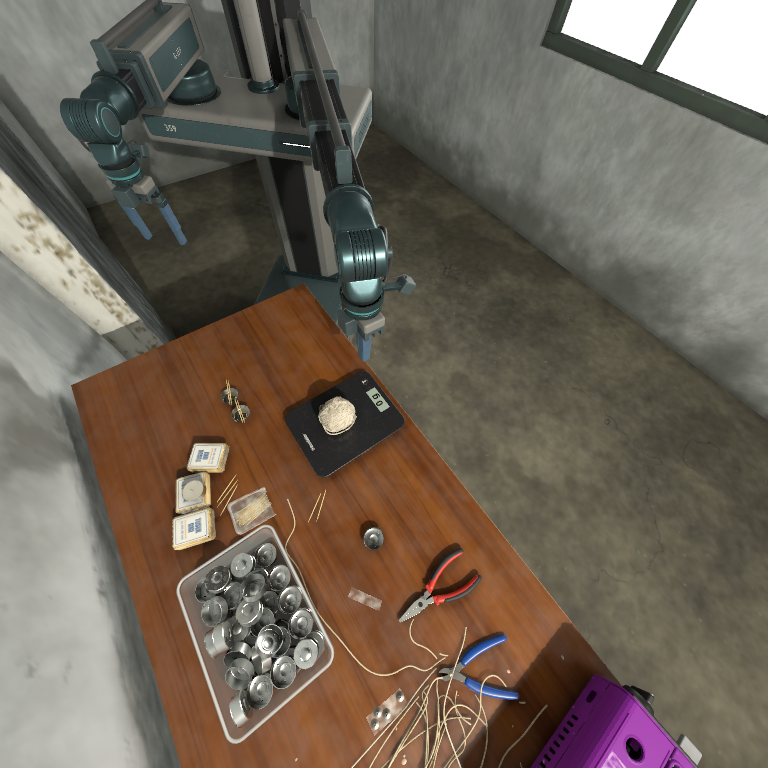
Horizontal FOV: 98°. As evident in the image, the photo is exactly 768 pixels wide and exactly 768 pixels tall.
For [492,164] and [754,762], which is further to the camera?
[492,164]

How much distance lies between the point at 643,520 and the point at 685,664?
0.463 meters

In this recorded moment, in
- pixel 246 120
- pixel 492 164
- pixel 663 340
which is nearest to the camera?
pixel 246 120

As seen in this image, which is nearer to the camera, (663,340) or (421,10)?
(663,340)

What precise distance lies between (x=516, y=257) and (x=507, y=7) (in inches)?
47.31

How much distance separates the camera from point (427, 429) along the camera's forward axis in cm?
152.3

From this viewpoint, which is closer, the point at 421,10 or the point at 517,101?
the point at 517,101

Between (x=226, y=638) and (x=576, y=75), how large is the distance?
95.54 inches

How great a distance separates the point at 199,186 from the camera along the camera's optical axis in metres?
2.377

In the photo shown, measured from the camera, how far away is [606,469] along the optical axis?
1461 millimetres

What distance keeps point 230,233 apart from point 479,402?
1890 mm

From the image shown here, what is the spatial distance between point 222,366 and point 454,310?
4.603 feet

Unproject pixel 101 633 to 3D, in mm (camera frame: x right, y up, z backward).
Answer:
(-433, -382, -504)

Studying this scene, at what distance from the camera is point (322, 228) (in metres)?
1.370

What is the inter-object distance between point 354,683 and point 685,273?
2106mm

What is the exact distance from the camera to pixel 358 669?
52.6cm

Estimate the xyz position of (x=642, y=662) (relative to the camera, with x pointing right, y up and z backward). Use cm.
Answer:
(88.9, -95.8, -113.2)

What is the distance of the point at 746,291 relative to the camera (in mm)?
1445

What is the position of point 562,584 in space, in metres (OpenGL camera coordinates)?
(0.671, -0.754, -1.237)

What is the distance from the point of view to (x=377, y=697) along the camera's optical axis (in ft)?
1.675

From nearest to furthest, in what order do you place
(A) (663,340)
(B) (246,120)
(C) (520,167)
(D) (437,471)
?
(D) (437,471) < (B) (246,120) < (A) (663,340) < (C) (520,167)

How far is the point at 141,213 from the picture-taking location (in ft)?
7.236

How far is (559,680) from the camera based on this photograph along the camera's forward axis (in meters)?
0.528
